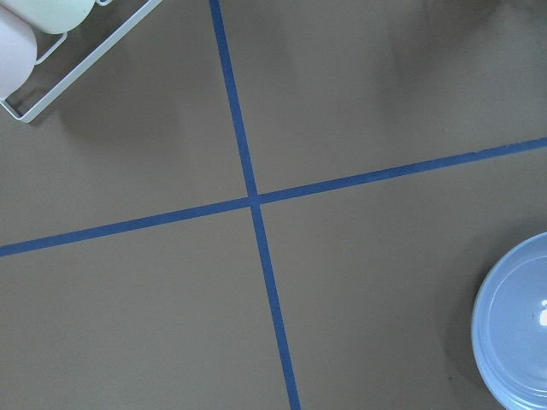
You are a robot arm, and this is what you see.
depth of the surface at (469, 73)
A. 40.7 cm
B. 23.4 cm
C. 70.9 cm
A. 40.7 cm
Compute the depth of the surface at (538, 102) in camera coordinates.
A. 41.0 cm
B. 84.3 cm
A. 41.0 cm
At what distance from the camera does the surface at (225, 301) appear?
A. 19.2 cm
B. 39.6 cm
B. 39.6 cm
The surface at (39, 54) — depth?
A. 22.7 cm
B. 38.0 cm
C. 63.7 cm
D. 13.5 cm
B. 38.0 cm
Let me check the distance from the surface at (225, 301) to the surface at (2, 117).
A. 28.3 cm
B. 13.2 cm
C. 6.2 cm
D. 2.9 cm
A. 28.3 cm
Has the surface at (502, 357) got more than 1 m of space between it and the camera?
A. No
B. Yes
A. No
